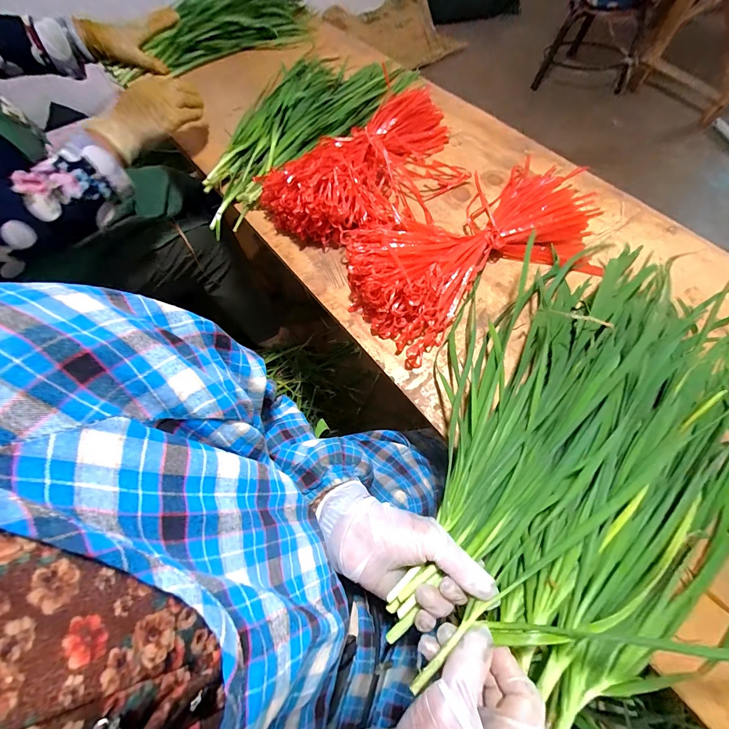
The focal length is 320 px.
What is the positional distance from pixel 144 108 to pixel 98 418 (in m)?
0.58

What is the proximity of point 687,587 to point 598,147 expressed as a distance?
213.8 centimetres

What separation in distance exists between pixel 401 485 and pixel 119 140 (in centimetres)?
64.7

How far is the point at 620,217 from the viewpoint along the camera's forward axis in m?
0.47

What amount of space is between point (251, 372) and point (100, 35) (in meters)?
0.77

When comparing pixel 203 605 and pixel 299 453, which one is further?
pixel 299 453

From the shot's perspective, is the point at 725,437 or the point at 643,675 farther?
the point at 725,437

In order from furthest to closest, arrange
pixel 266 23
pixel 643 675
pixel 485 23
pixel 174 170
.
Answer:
pixel 485 23
pixel 174 170
pixel 266 23
pixel 643 675

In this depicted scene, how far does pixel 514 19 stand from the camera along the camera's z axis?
5.482 feet

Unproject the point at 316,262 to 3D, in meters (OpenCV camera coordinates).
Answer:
(-0.073, -0.154, 0.486)

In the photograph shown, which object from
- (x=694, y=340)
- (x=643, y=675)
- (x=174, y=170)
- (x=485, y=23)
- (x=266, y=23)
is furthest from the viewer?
(x=485, y=23)

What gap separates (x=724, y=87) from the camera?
133.9 centimetres

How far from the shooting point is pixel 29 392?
0.418ft

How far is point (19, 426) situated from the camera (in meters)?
0.12

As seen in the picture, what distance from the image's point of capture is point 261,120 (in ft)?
2.01

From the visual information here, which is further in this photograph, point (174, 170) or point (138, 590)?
point (174, 170)

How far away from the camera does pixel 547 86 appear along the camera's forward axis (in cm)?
163.7

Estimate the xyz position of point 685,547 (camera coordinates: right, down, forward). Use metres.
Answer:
(0.292, 0.166, 0.295)

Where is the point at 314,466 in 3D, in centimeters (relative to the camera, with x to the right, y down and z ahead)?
(-4.4, 8.9, 28.3)

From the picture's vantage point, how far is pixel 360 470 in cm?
31.3

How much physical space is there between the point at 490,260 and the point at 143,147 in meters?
0.57

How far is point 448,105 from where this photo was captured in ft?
1.94

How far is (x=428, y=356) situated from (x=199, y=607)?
33.2 cm
